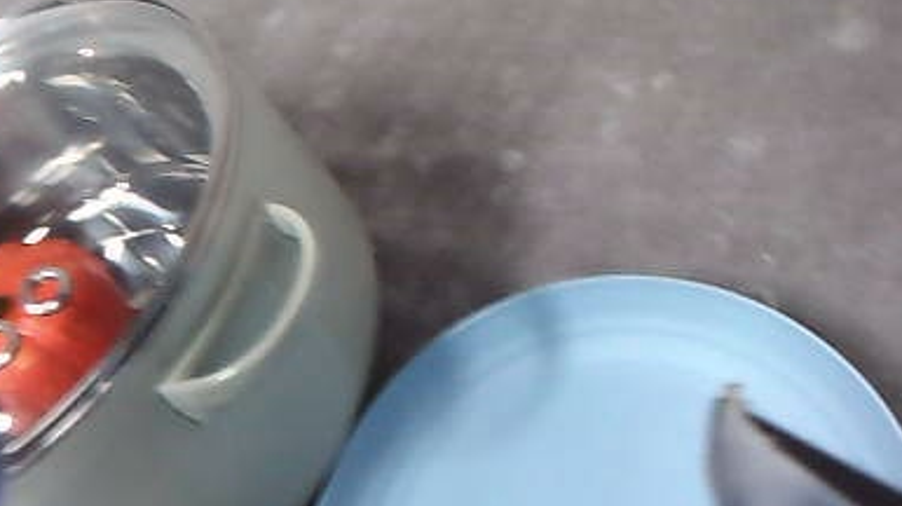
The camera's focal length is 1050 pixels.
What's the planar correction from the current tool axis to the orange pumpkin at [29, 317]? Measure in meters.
left by 0.123 and down by 0.104
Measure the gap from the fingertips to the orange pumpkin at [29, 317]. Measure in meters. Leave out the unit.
0.290
